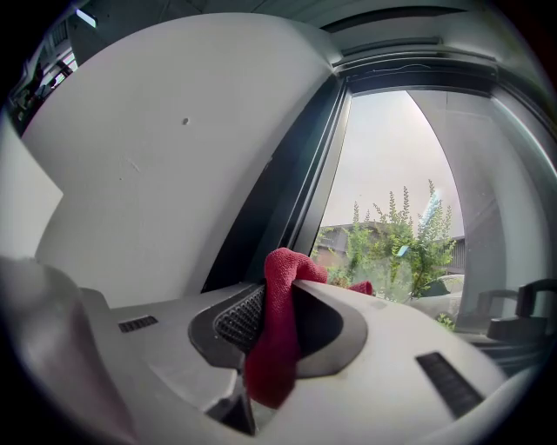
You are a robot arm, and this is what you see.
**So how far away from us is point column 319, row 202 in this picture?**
211 millimetres

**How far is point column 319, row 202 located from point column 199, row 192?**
172 millimetres

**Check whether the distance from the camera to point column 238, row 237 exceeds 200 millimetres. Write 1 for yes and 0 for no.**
0

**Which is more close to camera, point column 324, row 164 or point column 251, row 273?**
Point column 251, row 273

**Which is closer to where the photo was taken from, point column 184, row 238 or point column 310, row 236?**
Point column 184, row 238

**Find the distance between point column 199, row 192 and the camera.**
115 millimetres

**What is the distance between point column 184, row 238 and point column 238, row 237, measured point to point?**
60 millimetres

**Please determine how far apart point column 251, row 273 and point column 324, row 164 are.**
200 millimetres

